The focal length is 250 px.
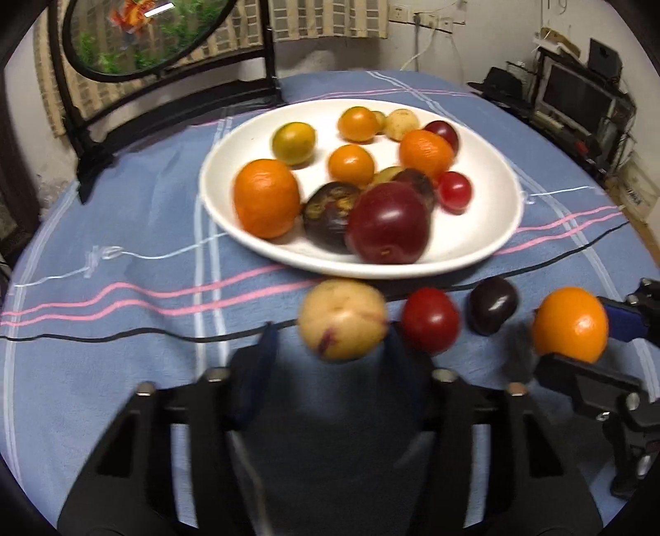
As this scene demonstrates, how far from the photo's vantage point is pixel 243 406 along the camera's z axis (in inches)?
2.58

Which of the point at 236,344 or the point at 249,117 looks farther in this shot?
the point at 249,117

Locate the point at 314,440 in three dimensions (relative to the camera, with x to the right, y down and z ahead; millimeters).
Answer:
(-7, 79, 92)

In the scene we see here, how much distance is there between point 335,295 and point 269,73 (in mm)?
361

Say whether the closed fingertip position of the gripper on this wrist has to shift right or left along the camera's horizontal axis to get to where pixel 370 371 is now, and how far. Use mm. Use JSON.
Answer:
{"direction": "right", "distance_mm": 20}

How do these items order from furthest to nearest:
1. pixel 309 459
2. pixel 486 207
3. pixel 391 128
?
pixel 391 128, pixel 486 207, pixel 309 459

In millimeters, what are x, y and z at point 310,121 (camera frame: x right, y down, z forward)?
(-21, -157, 252)

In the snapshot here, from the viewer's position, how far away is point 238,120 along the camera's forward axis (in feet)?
1.054

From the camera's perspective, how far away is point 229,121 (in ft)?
1.055

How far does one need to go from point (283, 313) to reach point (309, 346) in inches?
1.19

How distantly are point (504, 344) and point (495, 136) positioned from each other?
28.7 centimetres

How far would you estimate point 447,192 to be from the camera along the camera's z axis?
15.8cm

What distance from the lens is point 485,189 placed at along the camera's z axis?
0.179m

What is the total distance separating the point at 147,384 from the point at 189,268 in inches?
3.92

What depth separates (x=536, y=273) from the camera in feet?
0.443

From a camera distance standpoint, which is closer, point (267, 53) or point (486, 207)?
point (486, 207)

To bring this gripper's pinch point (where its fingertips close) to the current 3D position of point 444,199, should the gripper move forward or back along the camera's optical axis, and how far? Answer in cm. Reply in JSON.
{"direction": "forward", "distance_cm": 3.2}

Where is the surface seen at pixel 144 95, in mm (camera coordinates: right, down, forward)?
(-275, -248, 238)

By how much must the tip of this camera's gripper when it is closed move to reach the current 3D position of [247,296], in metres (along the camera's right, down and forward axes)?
(-0.045, -0.015, 0.006)

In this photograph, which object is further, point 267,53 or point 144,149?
point 144,149

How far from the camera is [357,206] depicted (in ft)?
0.347

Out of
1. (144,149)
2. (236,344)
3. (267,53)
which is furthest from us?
(144,149)

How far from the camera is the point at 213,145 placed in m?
0.267

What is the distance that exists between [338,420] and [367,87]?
0.459 m

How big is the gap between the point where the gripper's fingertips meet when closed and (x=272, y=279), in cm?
4.2

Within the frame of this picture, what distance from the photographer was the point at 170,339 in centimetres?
11.6
